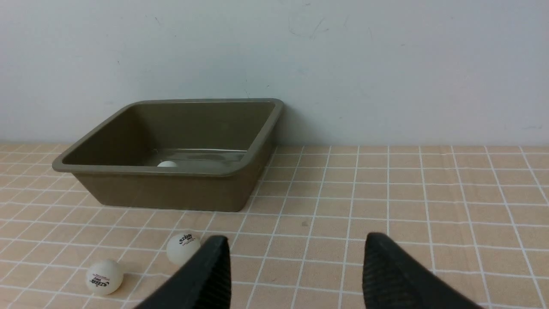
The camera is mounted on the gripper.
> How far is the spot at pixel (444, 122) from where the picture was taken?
Looks like 0.617 meters.
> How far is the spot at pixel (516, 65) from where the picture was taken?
Looks like 0.545 meters.
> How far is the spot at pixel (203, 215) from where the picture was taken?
Looks like 0.566 meters.
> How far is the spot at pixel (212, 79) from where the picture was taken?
Looks like 0.675 meters.
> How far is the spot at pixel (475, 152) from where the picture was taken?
Looks like 0.607 meters.
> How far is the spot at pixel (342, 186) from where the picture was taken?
Looks like 0.578 meters.
